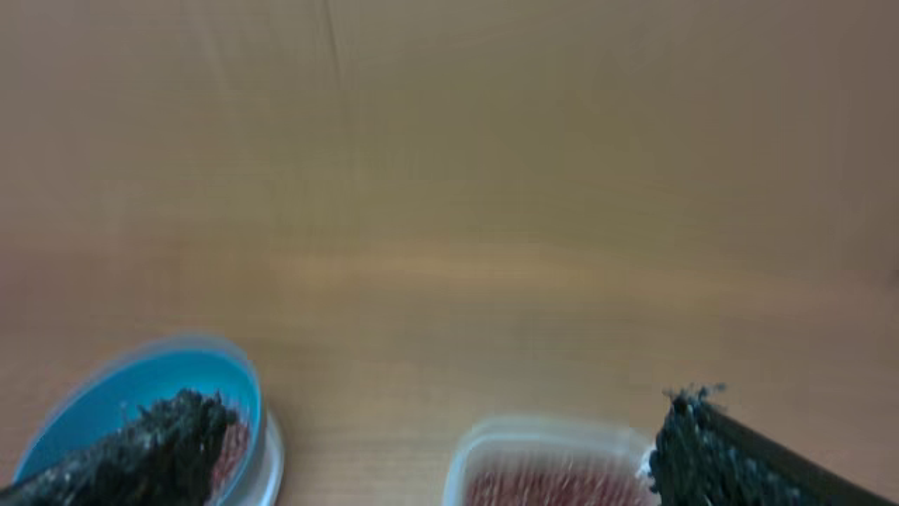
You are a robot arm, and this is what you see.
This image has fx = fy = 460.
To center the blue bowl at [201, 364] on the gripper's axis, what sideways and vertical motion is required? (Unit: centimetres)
21.7 centimetres left, 18.6 centimetres down
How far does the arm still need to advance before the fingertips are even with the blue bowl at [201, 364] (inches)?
9.8 inches
